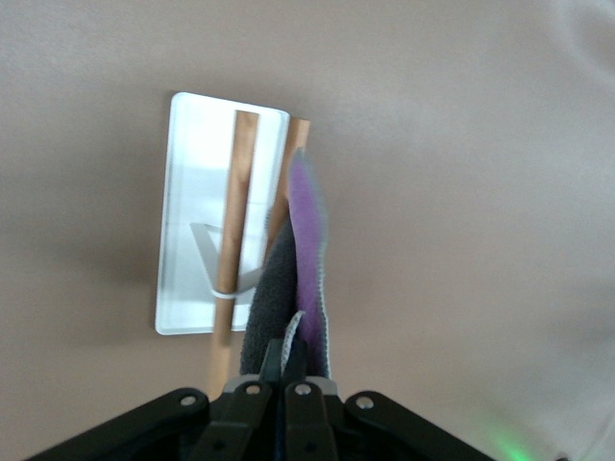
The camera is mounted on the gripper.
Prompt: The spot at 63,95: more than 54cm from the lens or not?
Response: no

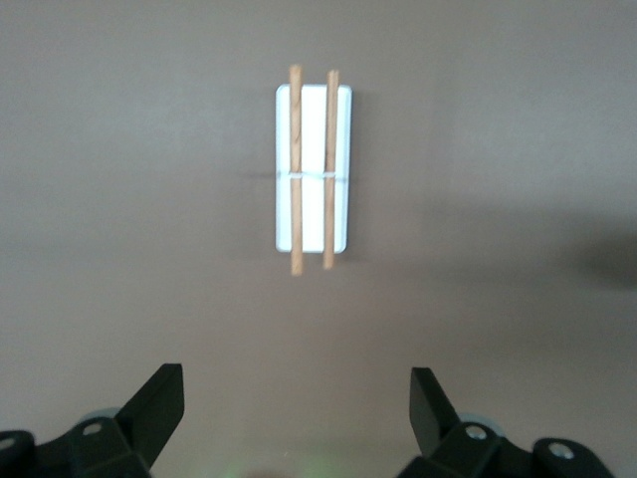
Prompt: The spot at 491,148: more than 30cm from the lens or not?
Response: yes

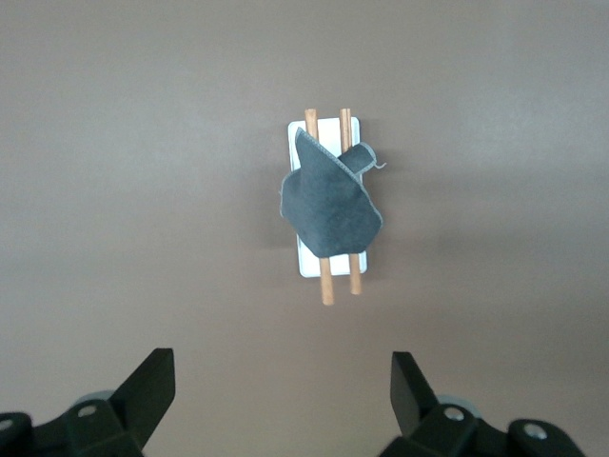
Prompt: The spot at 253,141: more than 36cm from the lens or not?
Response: yes

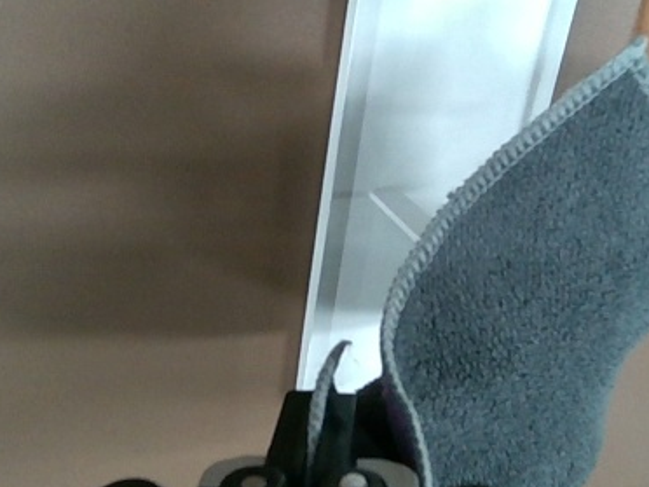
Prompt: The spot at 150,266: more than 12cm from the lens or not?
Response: yes

